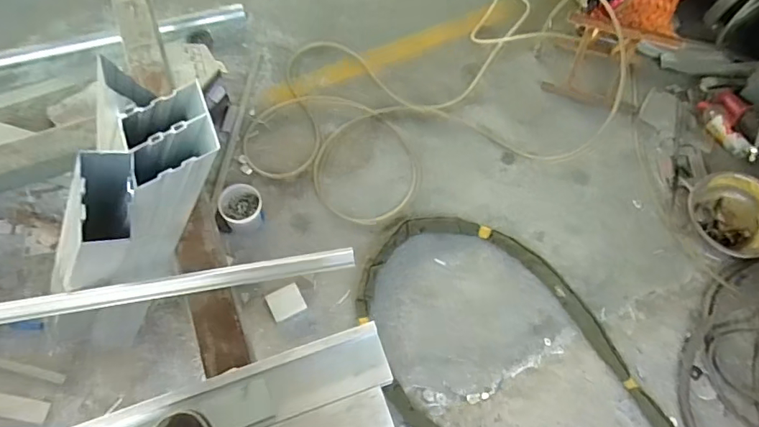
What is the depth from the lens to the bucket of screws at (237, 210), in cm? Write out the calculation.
Edge pixels: (240, 183), (240, 231)
True size across the view ≈ 14.1 cm
Size in the image = 231 - 183 = 48 px
Focal length ≈ 490 px
Depth = focal length * true size / size in the image = 490 * 14.1 / 48 = 143.9 cm
